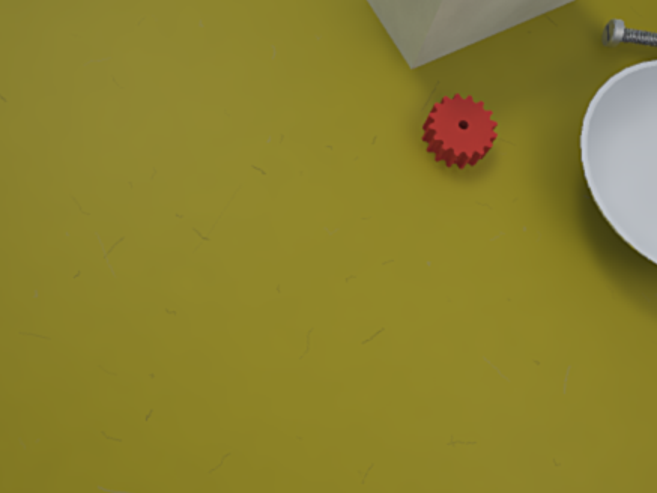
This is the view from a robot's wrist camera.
The surface at 178,408 or the bolt at 641,38: which one is nearer the camera?

surface at 178,408

Please tell me the depth of the surface at 472,490 as seen from the camera. In meters, please. Just the number.

0.293

Depth difference? the bowl at 654,161 vs. the surface at 263,420. In meters, please. Just the number.

0.069

For my depth test, please say which of the surface at 275,194 and the surface at 62,393 is the farther object.

surface at 275,194

